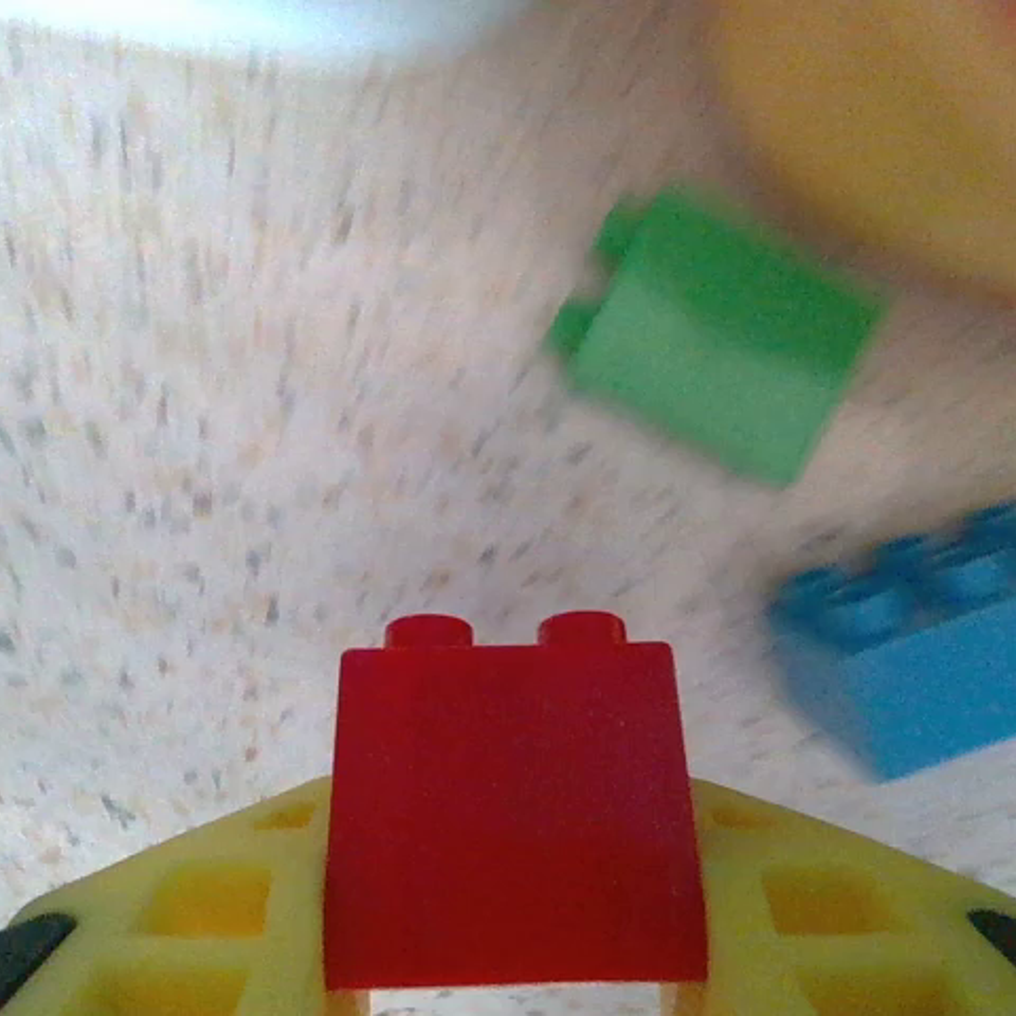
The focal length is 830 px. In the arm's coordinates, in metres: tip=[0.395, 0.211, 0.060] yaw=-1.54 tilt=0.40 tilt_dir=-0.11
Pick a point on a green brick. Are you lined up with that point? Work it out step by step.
Green brick: at (722, 339)
Where the gripper would land: (515, 824)
Offset right in the picture ≈ 0.033 m
Offset up in the picture ≈ 0.058 m
Picture right, in the arm's axes = (cos(yaw), sin(yaw)) = (cos(-1.54), sin(-1.54)) = (0.031, -1.000)
Picture up, in the arm's axes = (-sin(yaw), cos(yaw)) = (1.000, 0.031)
Move = offset right · picture right + offset up · picture up = 0.033 · (0.031, -1.000) + 0.058 · (1.000, 0.031) = (0.059, -0.031) m
Target = tip + move = (0.395, 0.211) + (0.059, -0.031) = (0.454, 0.180) m
Distance to move = √(0.059² + (-0.031)²) = 0.067 m
Lined up (within 0.02 m)? 0.067 ≥ 0.02, so no
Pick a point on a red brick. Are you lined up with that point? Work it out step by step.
Red brick: at (511, 815)
Where the gripper would land: (515, 824)
Offset right in the picture ≈ -0.002 m
Offset up in the picture ≈ 0.011 m
Picture right, in the arm's axes = (cos(yaw), sin(yaw)) = (cos(-1.54), sin(-1.54)) = (0.031, -1.000)
Picture up, in the arm's axes = (-sin(yaw), cos(yaw)) = (1.000, 0.031)
Move = offset right · picture right + offset up · picture up = -0.002 · (0.031, -1.000) + 0.011 · (1.000, 0.031) = (0.011, 0.002) m
Target = tip + move = (0.395, 0.211) + (0.011, 0.002) = (0.406, 0.213) m
Distance to move = √(0.011² + 0.002²) = 0.011 m
Lined up (within 0.02 m)? 0.011 < 0.02, so yes
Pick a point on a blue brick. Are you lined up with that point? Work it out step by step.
Blue brick: at (998, 636)
Where the gripper would land: (515, 824)
Offset right in the picture ≈ 0.067 m
Offset up in the picture ≈ 0.017 m
Picture right, in the arm's axes = (cos(yaw), sin(yaw)) = (cos(-1.54), sin(-1.54)) = (0.031, -1.000)
Picture up, in the arm's axes = (-sin(yaw), cos(yaw)) = (1.000, 0.031)
Move = offset right · picture right + offset up · picture up = 0.067 · (0.031, -1.000) + 0.017 · (1.000, 0.031) = (0.019, -0.066) m
Target = tip + move = (0.395, 0.211) + (0.019, -0.066) = (0.414, 0.145) m
Distance to move = √(0.019² + (-0.066)²) = 0.069 m
Lined up (within 0.02 m)? 0.069 ≥ 0.02, so no
